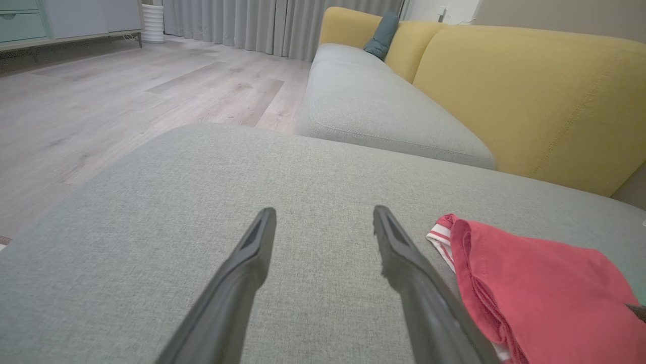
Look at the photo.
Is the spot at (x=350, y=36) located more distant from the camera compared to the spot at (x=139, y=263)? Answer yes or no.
Yes.
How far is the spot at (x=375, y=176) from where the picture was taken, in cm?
About 35.4 cm.
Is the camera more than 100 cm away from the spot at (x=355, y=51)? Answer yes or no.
Yes.
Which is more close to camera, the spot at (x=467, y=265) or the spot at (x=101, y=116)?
The spot at (x=467, y=265).
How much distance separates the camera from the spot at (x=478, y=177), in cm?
About 42.2 cm.
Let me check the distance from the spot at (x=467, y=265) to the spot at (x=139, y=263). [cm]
About 27.0 cm.
